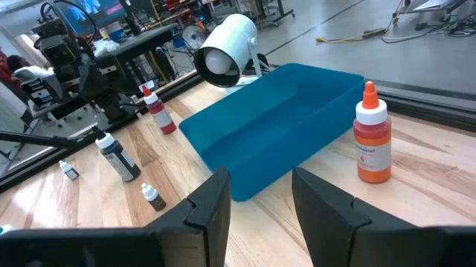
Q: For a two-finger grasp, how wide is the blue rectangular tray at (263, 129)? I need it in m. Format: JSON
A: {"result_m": 0.262}
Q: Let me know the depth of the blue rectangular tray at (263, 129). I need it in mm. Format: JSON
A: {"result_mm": 443}
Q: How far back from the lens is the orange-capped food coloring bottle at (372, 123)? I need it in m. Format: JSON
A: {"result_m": 0.231}
